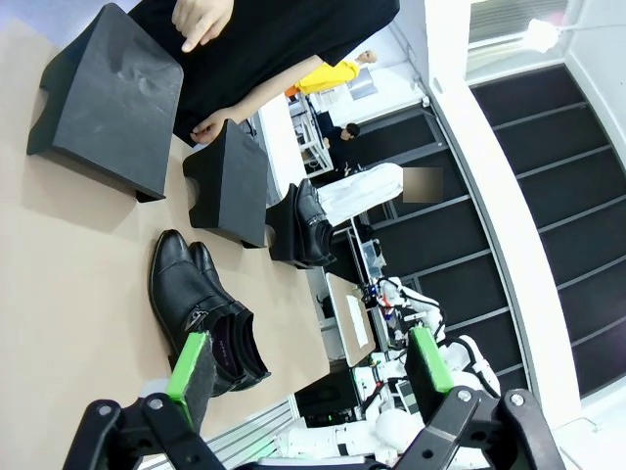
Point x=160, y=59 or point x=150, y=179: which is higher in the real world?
point x=160, y=59

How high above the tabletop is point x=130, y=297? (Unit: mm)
0

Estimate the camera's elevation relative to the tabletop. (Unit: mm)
363

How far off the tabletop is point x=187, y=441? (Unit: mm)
294

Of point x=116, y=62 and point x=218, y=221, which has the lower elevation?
point x=218, y=221

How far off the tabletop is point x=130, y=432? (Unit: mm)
271

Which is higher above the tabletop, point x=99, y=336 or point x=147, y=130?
point x=147, y=130

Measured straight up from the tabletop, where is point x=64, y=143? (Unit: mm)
66

